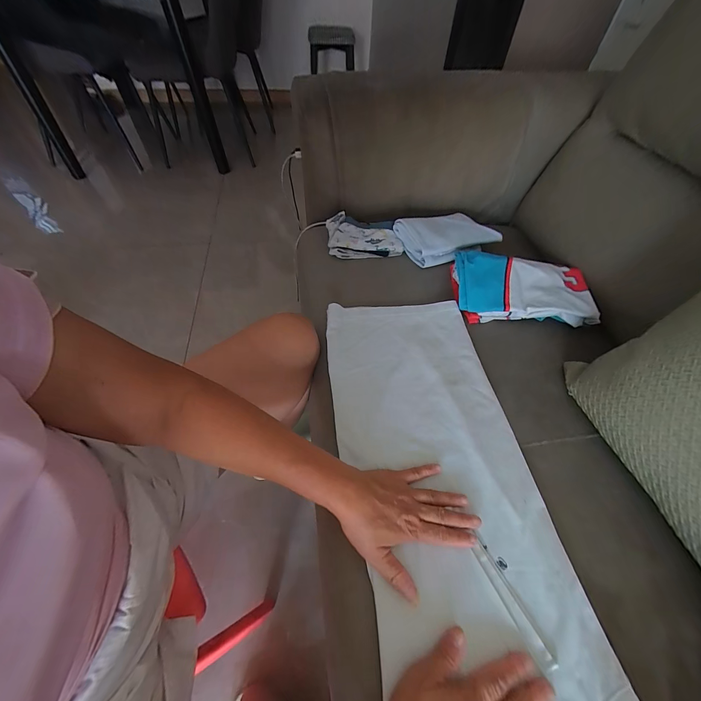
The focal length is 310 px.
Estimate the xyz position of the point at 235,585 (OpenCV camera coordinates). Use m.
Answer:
(-0.234, 0.475, 0.621)

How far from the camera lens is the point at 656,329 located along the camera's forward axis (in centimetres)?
39.7

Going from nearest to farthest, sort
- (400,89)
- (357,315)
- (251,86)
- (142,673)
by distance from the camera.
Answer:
(142,673) < (357,315) < (400,89) < (251,86)

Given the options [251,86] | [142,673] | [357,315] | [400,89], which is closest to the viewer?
[142,673]

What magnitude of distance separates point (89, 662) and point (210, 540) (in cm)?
41.6

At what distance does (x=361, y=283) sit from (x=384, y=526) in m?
0.502

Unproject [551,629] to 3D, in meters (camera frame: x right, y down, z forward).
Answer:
(0.206, 0.286, 0.314)

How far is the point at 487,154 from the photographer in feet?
2.206

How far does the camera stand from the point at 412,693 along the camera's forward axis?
0.865 ft

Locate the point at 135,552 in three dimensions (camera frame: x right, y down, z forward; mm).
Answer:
(-216, 202, 307)

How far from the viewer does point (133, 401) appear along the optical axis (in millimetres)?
263

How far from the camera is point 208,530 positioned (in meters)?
0.666

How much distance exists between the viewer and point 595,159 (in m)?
0.602

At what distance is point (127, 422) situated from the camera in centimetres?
26.6

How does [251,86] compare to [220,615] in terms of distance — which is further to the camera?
[251,86]

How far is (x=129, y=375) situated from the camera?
26.0 cm

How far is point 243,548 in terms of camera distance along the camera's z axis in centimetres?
66.0

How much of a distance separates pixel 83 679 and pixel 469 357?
56.5 cm

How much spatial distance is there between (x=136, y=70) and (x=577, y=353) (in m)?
1.930

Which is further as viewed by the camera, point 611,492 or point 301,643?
point 301,643

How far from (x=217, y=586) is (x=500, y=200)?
1.064 meters

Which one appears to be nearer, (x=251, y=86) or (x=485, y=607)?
(x=485, y=607)

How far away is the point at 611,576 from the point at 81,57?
2242mm
